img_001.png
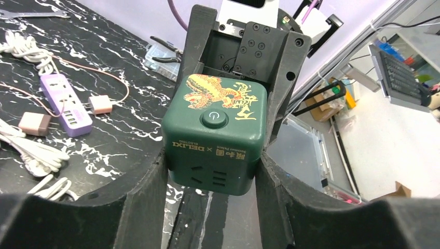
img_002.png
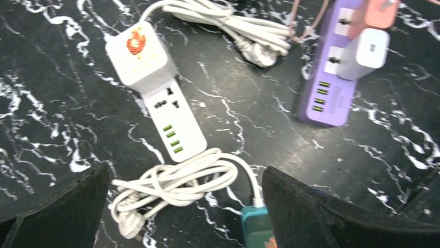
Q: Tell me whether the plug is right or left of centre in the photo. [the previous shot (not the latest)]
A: left
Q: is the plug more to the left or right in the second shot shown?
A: right
